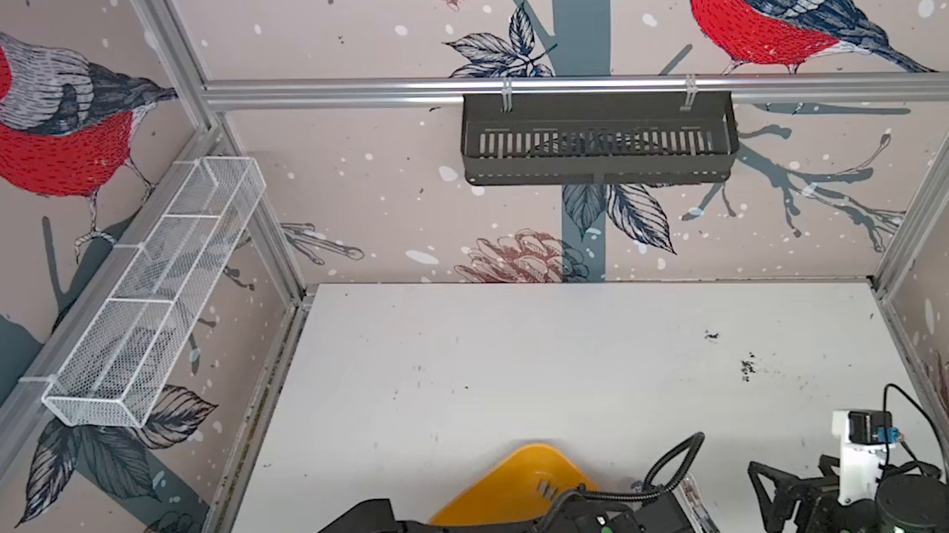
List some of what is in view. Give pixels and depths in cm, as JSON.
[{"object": "white wire mesh shelf", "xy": [116, 363], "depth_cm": 72.2}]
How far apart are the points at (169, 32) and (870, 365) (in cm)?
122.6
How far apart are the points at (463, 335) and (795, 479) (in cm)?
70.4
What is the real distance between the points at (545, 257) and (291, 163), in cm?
48.7
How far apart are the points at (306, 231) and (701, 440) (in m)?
0.868
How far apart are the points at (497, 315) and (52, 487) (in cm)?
73.6
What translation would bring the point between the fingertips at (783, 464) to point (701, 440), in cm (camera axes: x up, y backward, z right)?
2.9, 1.0, -9.5
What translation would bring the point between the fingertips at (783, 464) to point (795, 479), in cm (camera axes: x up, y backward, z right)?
0.7, 10.1, -2.5
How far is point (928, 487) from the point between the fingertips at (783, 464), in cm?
20.4
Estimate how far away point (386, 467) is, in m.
0.985
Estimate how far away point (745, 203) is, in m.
1.146
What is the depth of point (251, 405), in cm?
112.4
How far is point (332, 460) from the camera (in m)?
0.984
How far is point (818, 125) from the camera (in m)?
1.020
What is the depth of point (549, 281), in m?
1.279
